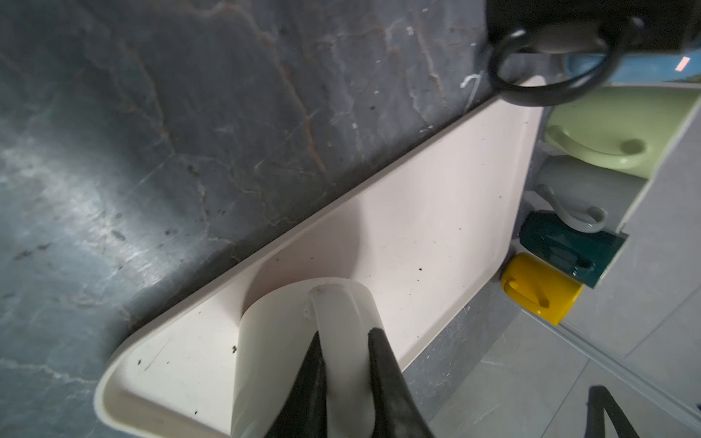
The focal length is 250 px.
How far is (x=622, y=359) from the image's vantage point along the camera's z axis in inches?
25.55

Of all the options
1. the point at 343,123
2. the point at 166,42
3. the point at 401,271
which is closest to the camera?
the point at 166,42

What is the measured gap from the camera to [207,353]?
0.14 metres

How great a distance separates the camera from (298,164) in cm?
13.4

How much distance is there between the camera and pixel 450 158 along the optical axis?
0.687 ft

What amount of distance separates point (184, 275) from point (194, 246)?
1.5 cm

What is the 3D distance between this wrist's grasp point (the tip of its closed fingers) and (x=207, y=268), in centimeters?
8.3

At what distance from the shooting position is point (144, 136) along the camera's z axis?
3.66 inches

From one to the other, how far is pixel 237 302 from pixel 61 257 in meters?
0.07

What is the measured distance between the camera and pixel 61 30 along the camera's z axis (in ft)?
0.24

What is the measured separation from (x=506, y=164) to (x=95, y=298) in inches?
13.63

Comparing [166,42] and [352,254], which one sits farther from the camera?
[352,254]

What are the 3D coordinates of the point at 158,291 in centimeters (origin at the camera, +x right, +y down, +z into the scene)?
(-9.2, 3.8, 11.7)

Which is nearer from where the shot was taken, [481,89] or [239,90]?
[239,90]

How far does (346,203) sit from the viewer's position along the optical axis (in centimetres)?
15.0

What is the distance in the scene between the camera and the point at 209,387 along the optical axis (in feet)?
0.51

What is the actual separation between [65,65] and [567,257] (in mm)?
502

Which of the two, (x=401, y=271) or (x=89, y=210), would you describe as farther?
(x=401, y=271)

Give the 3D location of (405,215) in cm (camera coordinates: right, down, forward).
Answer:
(4.6, 0.6, 20.5)

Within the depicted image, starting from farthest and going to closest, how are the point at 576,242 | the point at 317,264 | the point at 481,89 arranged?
the point at 576,242 → the point at 481,89 → the point at 317,264

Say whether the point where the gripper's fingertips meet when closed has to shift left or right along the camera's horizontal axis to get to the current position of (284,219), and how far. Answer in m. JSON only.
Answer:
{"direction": "left", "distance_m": 0.037}

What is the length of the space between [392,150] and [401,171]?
0.65 inches

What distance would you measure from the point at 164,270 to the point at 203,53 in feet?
0.30

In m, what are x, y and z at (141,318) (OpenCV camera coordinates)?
(-0.100, 0.049, 0.117)

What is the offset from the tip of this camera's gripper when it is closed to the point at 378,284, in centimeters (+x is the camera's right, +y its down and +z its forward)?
(2.6, 1.4, 12.8)

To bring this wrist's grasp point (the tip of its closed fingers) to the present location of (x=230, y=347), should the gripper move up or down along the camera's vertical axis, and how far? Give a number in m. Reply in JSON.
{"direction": "down", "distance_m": 0.030}

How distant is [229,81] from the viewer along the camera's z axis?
10.2 cm
